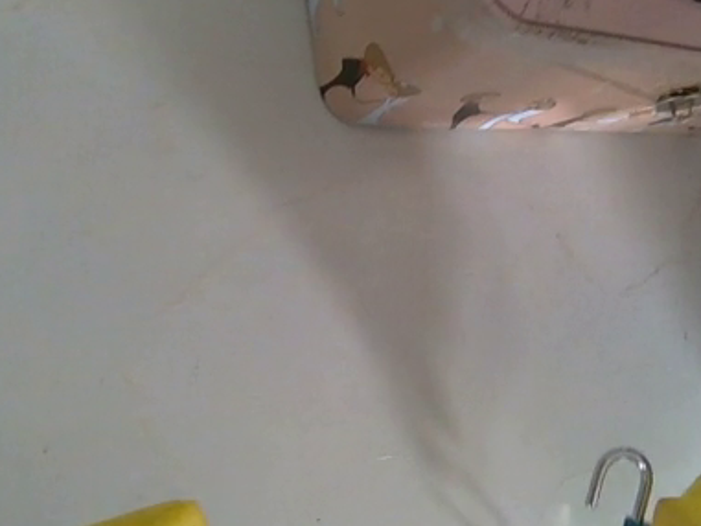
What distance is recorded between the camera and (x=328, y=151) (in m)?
0.242

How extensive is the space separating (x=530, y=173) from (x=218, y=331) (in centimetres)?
14.5

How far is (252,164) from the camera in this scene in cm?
22.7

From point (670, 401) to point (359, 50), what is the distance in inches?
8.29

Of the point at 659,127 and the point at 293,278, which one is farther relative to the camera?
the point at 659,127

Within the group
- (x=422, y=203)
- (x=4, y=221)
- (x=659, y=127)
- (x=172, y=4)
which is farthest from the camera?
(x=659, y=127)

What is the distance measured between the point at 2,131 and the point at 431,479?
0.166 meters

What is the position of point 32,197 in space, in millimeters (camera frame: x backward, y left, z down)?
(-195, 82, -17)

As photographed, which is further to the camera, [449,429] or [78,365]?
[449,429]

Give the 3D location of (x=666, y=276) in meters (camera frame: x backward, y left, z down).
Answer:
(-0.323, -0.147, 0.006)

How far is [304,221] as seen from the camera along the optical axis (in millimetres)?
233

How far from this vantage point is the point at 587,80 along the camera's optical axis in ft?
0.743

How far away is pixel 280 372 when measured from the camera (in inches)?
8.75

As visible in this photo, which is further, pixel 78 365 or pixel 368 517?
pixel 368 517

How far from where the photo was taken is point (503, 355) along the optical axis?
267 mm

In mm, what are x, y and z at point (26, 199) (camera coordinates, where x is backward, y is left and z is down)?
(-194, 83, -16)

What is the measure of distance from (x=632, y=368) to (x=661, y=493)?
0.056 meters

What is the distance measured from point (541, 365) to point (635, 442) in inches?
2.51

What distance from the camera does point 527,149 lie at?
289 mm

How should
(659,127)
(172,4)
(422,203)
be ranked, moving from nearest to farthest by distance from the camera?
1. (172,4)
2. (422,203)
3. (659,127)

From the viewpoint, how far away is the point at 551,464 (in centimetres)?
27.2

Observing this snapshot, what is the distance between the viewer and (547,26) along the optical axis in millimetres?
182

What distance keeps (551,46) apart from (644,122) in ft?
0.442
